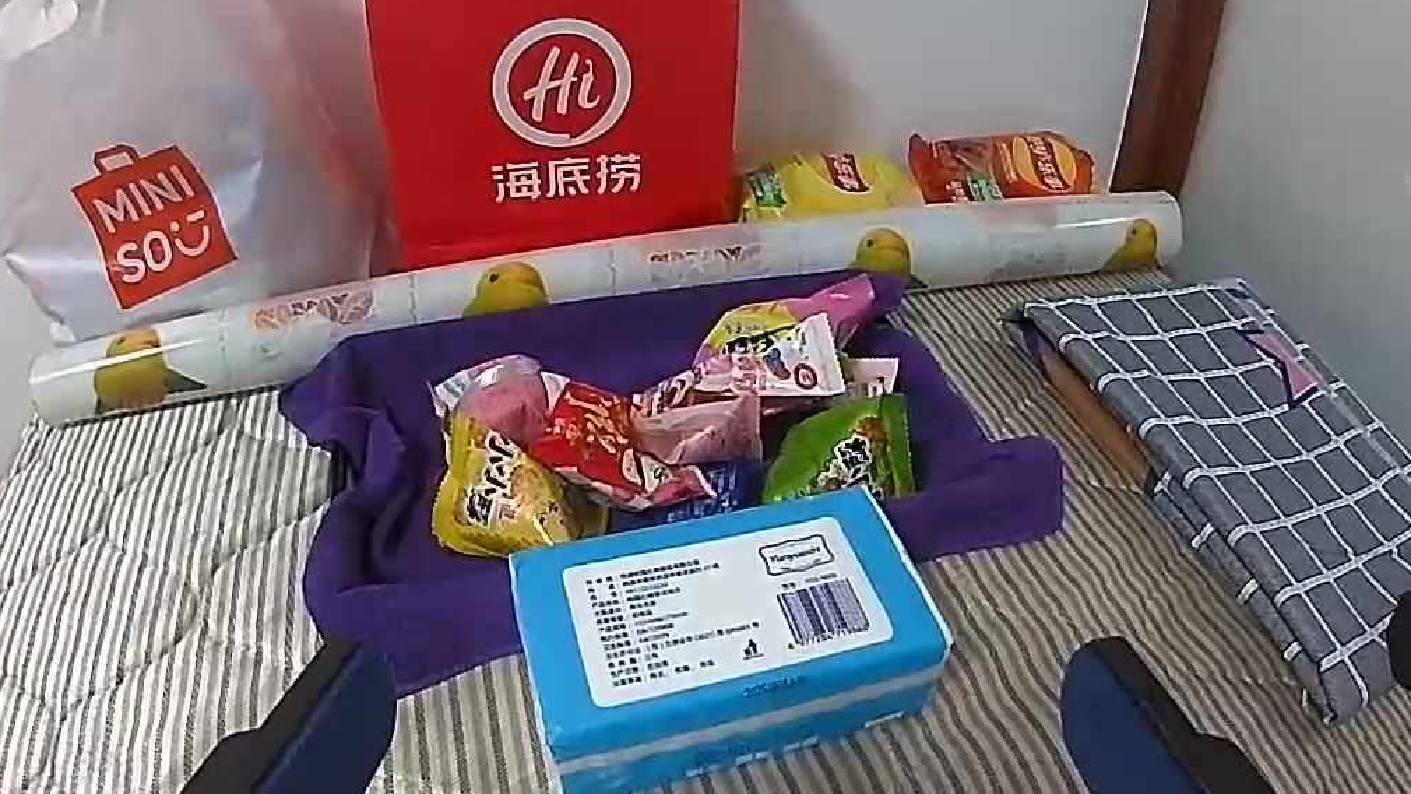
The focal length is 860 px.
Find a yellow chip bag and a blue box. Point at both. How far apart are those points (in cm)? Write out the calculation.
Yellow chip bag: pixel (499, 503), depth ≈ 37.5 cm
Blue box: pixel (685, 647), depth ≈ 30.3 cm
Gap in the image plane ≈ 9.8 cm
Depth gap = 37.5 - 30.3 = 7.2 cm
Distance = √(gap in the image plane² + depth gap²) = √(9.8² + 7.2²) = 12.2 cm
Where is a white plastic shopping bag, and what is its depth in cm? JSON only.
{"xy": [150, 155], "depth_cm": 39.8}
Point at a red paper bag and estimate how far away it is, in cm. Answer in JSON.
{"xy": [552, 30], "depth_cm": 46.6}
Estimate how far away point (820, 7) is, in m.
0.639
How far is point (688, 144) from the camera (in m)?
0.542
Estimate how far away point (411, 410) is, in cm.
47.4
